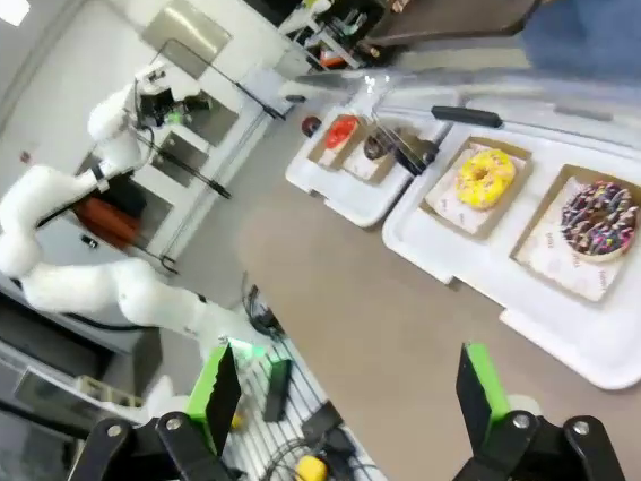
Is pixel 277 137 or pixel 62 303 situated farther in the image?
pixel 277 137

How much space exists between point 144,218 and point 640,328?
14.367ft

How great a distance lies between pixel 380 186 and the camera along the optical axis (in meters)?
0.76

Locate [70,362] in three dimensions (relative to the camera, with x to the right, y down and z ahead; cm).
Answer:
(-287.1, 139.9, 396.3)

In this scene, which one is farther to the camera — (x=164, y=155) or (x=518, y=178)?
(x=164, y=155)

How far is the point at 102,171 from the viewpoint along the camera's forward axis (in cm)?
94.3

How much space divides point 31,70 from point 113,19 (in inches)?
37.57

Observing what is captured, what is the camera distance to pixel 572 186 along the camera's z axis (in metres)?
0.45

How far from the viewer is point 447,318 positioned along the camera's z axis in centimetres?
51.3

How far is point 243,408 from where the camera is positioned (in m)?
0.97

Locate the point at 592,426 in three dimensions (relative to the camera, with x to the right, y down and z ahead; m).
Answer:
(0.070, 0.048, 0.081)

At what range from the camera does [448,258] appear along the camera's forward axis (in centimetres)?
55.6

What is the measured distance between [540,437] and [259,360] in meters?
0.99

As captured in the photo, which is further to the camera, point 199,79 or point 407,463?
point 199,79

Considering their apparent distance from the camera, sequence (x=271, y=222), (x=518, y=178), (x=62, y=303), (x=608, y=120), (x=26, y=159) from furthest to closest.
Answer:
1. (x=26, y=159)
2. (x=271, y=222)
3. (x=62, y=303)
4. (x=518, y=178)
5. (x=608, y=120)

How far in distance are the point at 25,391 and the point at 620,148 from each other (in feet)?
3.82

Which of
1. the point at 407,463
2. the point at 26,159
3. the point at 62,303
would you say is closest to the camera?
the point at 407,463

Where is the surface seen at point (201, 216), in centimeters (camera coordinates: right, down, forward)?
(-128.7, -25.6, 432.5)

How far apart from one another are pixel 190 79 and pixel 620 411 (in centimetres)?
416.5

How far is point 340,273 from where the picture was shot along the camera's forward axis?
72.9 centimetres

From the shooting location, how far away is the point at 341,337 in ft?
2.11

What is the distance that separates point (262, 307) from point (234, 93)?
11.110ft

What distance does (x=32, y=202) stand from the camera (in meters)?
0.78
